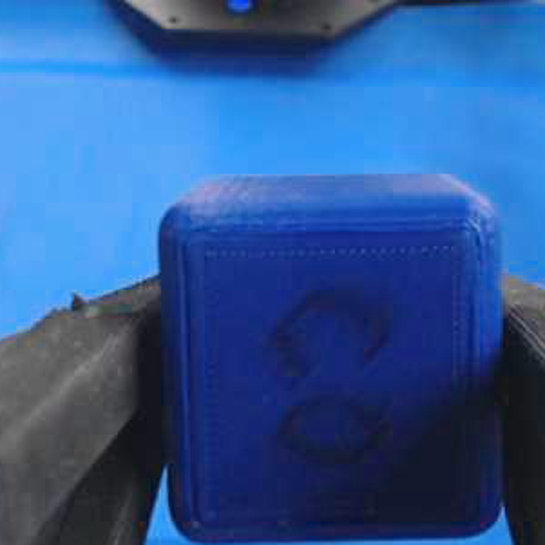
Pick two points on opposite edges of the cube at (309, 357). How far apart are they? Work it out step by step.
Real size: about 3.7 cm
Opposite edges: (163, 361), (498, 354)
Size in the image = sqrt((498 - 163)^2 + (361 - 354)^2) = 335 px
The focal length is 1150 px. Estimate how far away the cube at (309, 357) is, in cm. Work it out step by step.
Distance from the camera = focal length * real size / size in the image = 1150 * 3.7 / 335 = 12.7 cm
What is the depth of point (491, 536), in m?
0.438
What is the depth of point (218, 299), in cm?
12.0
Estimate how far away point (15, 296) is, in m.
0.494
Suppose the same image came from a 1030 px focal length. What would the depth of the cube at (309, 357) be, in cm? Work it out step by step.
Distance from the camera = focal length * real size / size in the image = 1030 * 3.7 / 335 = 11.4 cm
